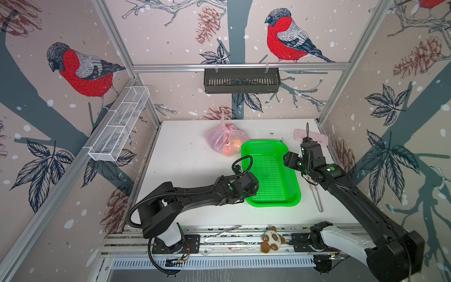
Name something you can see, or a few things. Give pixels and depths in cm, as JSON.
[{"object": "black hanging wire basket", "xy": [216, 80], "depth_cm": 97.4}, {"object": "plush panda toy", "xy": [272, 239], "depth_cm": 72.9}]
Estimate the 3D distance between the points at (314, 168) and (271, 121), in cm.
68.6
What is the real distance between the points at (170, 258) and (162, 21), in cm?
108.0
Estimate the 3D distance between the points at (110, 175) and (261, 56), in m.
0.98
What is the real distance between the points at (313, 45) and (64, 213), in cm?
129.3
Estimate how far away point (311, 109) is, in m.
1.23
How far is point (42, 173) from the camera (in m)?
0.52
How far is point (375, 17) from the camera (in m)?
0.78
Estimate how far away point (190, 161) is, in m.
1.03
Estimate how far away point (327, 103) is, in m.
1.17
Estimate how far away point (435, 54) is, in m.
0.55
